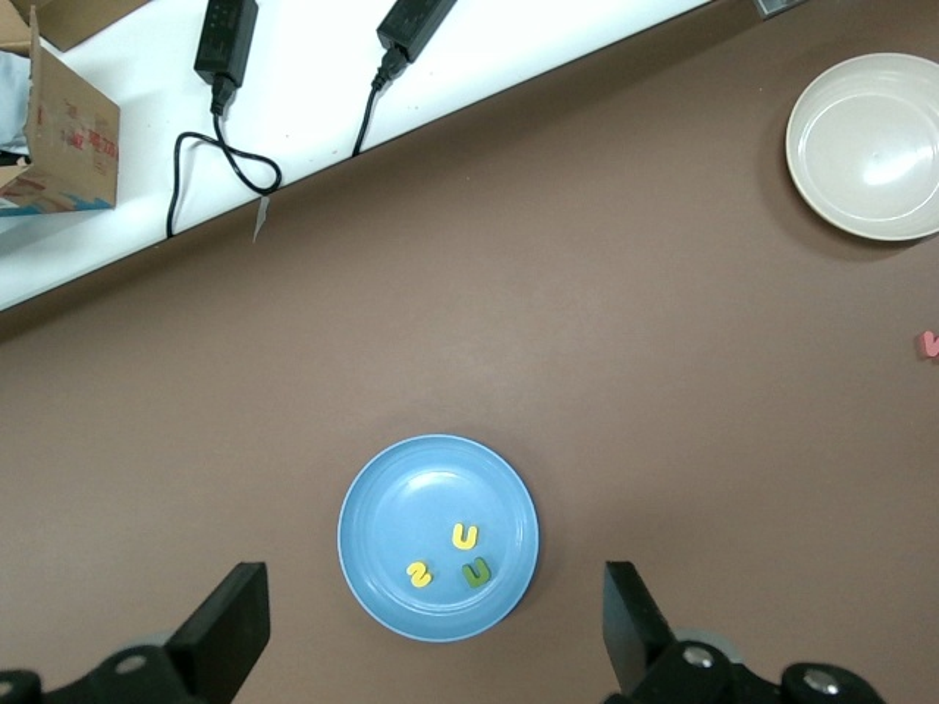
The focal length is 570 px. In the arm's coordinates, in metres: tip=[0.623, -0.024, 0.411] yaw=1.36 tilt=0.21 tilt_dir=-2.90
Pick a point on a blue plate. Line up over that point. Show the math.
Blue plate: pixel (389, 500)
Going straight down, the gripper lands at: (502, 460)
Error right in the image: about -0.116 m
Error up in the image: about -0.041 m
Image right, in the arm's axes = (cos(yaw), sin(yaw)) = (cos(1.36), sin(1.36)) = (0.209, 0.978)
Image up, in the arm's axes = (-sin(yaw), cos(yaw)) = (-0.978, 0.209)
Move = error right * image right + error up * image up = -0.116 * (0.209, 0.978) + (-0.041) * (-0.978, 0.209) = (0.016, -0.122) m
Goal = tip + move = (0.623, -0.024) + (0.016, -0.122) = (0.639, -0.146) m
Distance to move = sqrt(0.016^2 + (-0.122)^2) = 0.123 m
Lined up before the move (within 0.02 m)? 0.123 >= 0.02, so no
